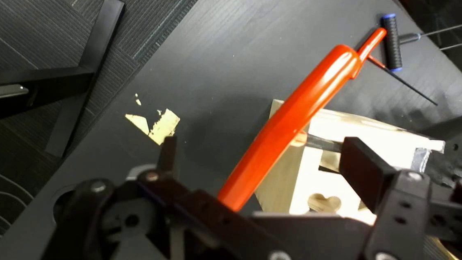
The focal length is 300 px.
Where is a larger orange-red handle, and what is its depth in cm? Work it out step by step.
Position in the image: (286, 128)
Opposite edges: (286, 99), (310, 120)
Size in the image = √((310 - 286)² + (120 - 99)²) = 32 px
Actual size ≈ 1.9 cm
Depth = focal length × actual size / size in the image = 300 × 1.9 / 32 = 17.8 cm
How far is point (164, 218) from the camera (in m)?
0.10
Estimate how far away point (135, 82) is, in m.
0.42
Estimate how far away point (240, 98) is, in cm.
42.5
